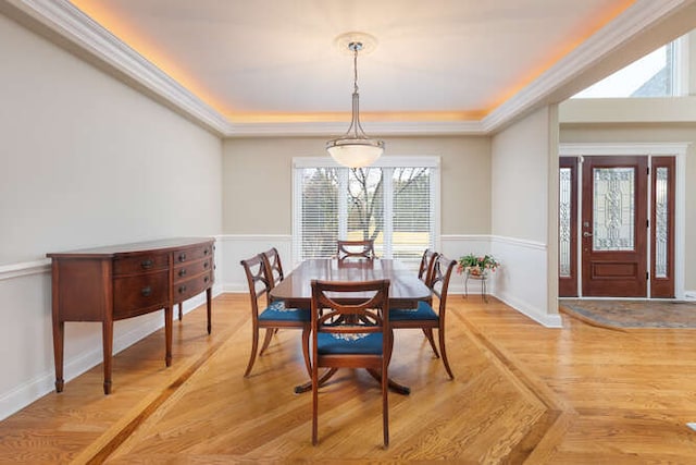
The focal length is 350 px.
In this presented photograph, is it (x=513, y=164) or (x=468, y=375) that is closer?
(x=468, y=375)

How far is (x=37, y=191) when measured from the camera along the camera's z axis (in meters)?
2.28

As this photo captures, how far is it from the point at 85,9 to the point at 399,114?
363 cm

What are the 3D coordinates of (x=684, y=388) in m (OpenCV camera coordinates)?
(2.33, 1.08, 2.42)

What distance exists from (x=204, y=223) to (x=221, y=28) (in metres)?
2.73

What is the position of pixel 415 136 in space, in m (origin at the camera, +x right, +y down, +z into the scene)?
(1.00, -1.41, 5.17)

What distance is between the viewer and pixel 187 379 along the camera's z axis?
8.37ft

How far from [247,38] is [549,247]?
11.8ft

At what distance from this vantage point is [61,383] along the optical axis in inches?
92.5

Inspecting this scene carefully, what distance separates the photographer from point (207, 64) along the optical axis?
132 inches

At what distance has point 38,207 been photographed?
2.29 m

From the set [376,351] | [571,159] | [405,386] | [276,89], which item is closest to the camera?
[376,351]

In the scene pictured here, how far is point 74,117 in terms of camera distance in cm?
259

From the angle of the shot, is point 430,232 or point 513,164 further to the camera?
point 430,232

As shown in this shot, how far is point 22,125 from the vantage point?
2.18m

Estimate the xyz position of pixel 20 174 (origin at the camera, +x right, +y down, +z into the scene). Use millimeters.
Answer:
(-2027, -356, 2164)

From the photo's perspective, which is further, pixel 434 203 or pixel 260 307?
pixel 434 203

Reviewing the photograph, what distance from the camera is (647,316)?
4133 mm

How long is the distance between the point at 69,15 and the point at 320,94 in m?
2.42

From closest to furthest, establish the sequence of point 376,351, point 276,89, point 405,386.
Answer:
point 376,351 < point 405,386 < point 276,89

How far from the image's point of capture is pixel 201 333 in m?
3.53

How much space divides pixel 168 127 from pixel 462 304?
4172 millimetres

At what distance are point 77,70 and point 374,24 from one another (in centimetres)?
226
